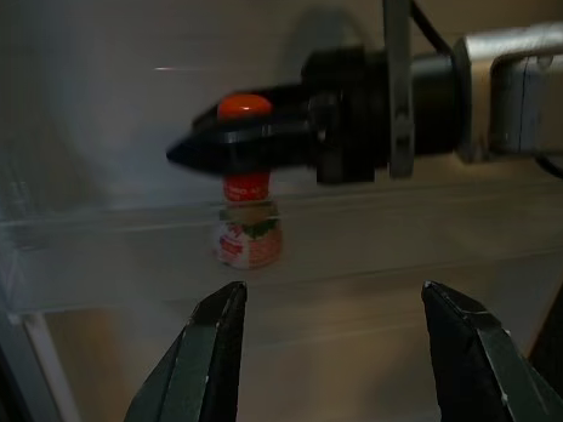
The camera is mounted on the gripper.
Is the point at (160, 420) less than 4 cm out from the lens? Return a boolean.
False
Is the point at (66, 155) less than 55 cm out from the lens? Return a boolean.
True
Is the bottle at (246, 209) less than 14 cm out from the lens? Return a boolean.
False
Is the point at (464, 370) less than 3.4 cm out from the lens? Return a boolean.
False
